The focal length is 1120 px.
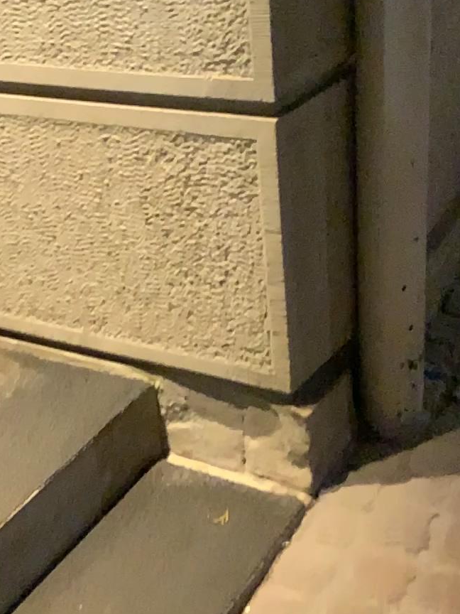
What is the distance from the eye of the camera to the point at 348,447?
1.93m

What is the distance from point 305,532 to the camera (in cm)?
182

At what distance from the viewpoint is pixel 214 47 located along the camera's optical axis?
1575mm

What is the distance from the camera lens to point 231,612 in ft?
5.50

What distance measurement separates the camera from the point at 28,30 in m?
1.73

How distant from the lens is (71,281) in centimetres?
193

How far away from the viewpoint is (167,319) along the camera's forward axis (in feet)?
6.09

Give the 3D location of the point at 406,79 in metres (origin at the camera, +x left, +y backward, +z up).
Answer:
(-0.26, -1.67, 0.33)

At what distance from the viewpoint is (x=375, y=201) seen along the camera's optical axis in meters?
1.76

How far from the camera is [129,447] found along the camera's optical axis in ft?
6.27

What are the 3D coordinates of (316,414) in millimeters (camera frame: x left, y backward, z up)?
(-143, -1875, -180)

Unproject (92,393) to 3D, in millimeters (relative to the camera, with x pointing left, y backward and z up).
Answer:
(238, -1932, -150)
